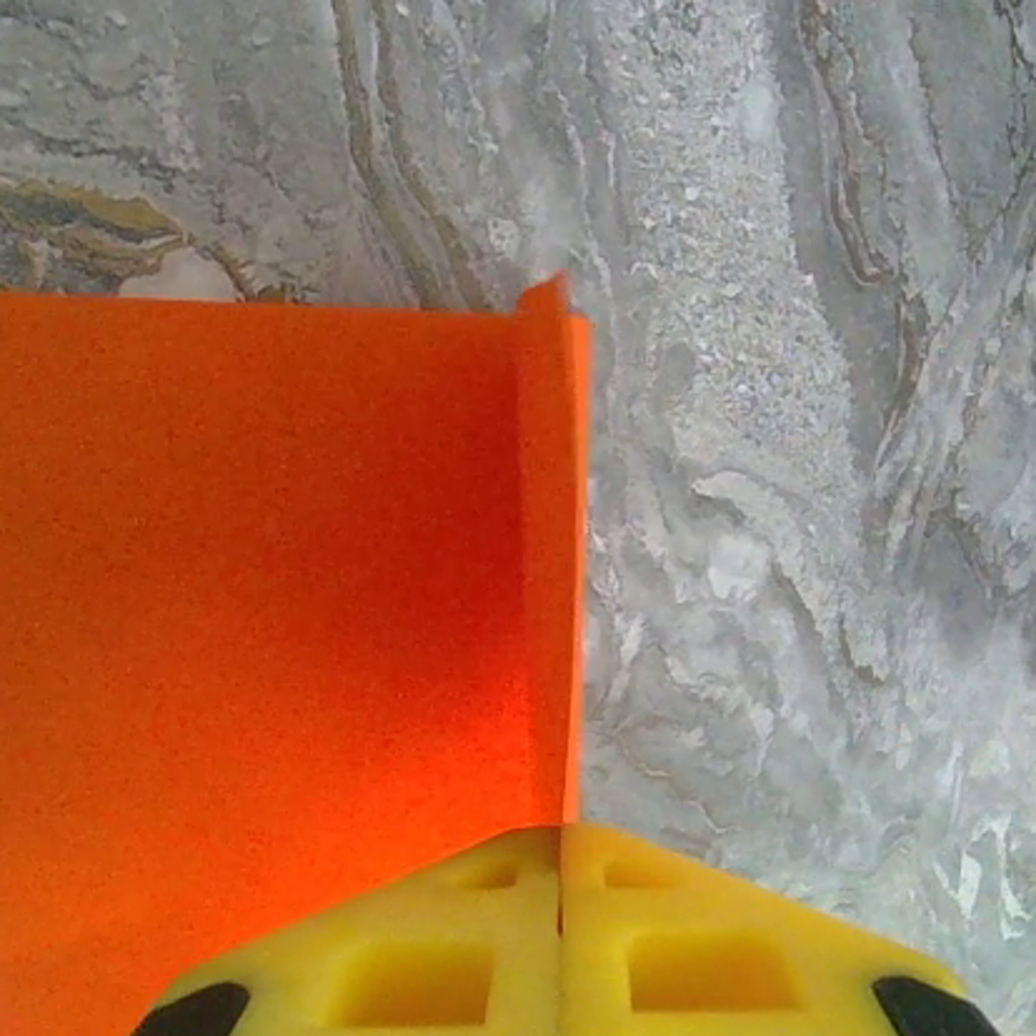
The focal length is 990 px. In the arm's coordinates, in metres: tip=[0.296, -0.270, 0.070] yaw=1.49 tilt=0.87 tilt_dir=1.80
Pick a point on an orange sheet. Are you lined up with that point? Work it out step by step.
Orange sheet: at (266, 539)
Where the gripper would land if lowered straight down: (272, 734)
Gap right in the image ≈ 0.001 m
Gap up in the image ≈ 0.025 m
Image right, in the arm's axes = (cos(yaw), sin(yaw)) = (cos(1.49), sin(1.49)) = (0.081, 0.997)
Image up, in the arm's axes = (-sin(yaw), cos(yaw)) = (-0.997, 0.081)
Move = gap right × image right + gap up × image up = 0.001 × (0.081, 0.997) + 0.025 × (-0.997, 0.081) = (-0.025, 0.003) m
New position = tip + move = (0.296, -0.270) + (-0.025, 0.003) = (0.271, -0.267) m
Distance to move = √((-0.025)² + 0.003²) = 0.025 m
Lined up (within 0.02 m)? 0.025 ≥ 0.02, so no
